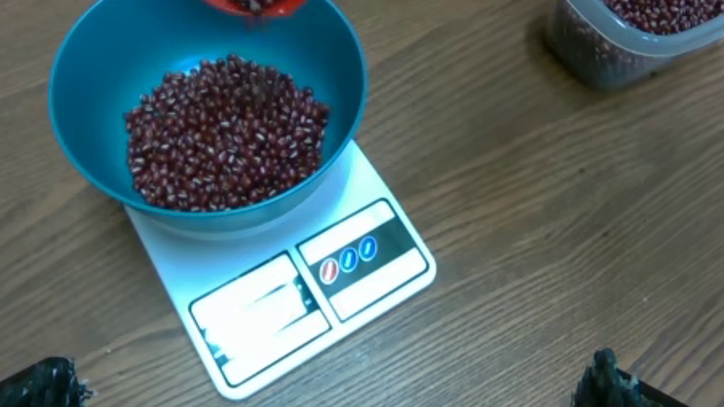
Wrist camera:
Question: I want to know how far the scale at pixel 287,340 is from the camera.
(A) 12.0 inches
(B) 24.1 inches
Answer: A

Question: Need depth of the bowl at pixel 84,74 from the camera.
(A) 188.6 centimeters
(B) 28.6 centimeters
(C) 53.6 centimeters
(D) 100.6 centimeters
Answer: B

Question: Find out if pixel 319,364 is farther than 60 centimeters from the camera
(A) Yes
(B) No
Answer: B

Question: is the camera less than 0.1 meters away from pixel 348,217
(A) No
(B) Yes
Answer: A

